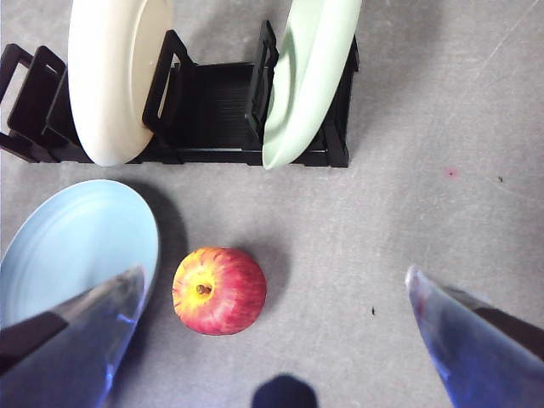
- If the image were flipped top to bottom before planning, on which side, right or left, would the plate near column 93, row 231 appear?
- Left.
- Which half of a non-mirrored copy of this photo contains the part of the plate near column 93, row 231, left or right?
- Left.
